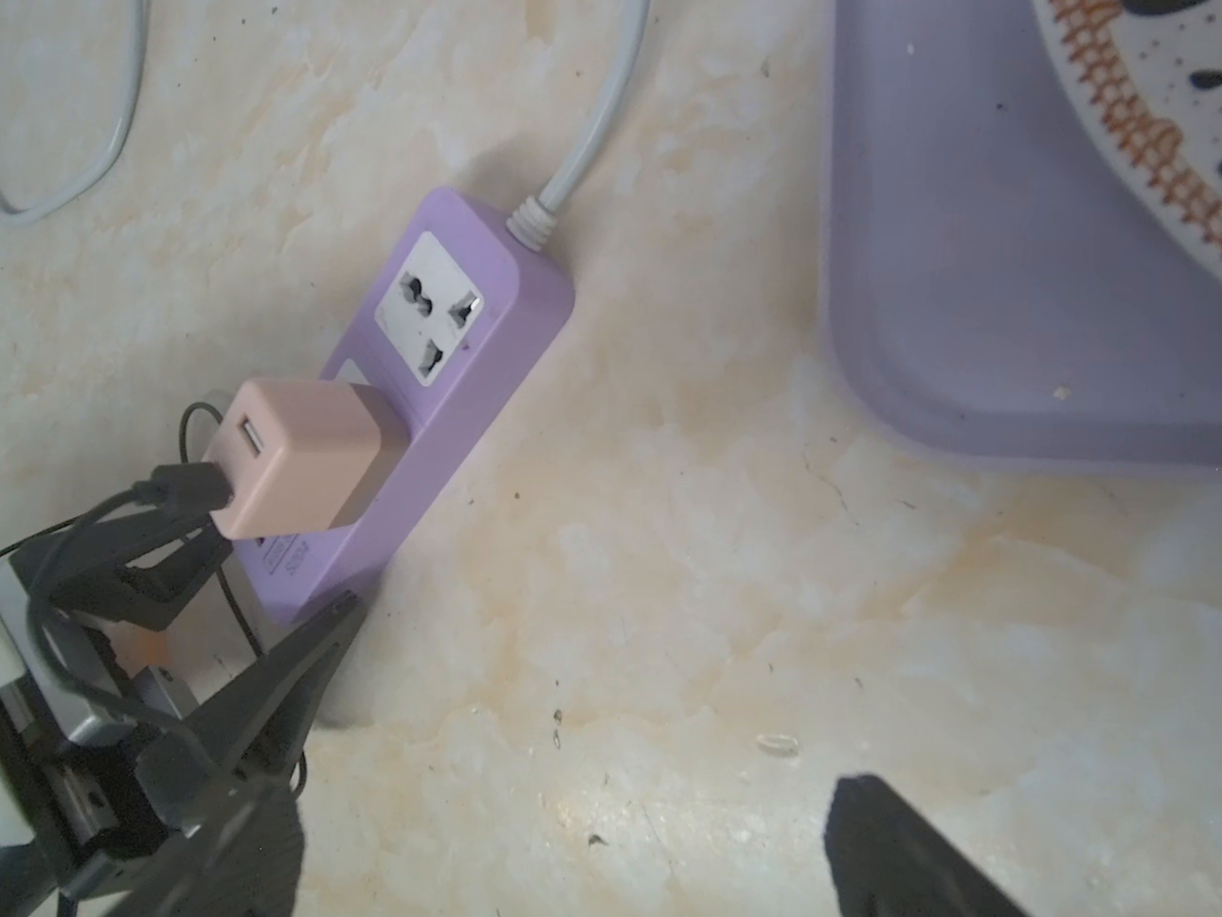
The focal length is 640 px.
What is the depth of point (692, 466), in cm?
18.3
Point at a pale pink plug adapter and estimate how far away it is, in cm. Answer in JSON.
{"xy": [302, 455], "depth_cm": 17.0}
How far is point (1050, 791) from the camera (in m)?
0.141
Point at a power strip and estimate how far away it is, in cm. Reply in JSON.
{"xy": [519, 317], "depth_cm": 18.7}
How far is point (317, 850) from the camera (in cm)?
26.6
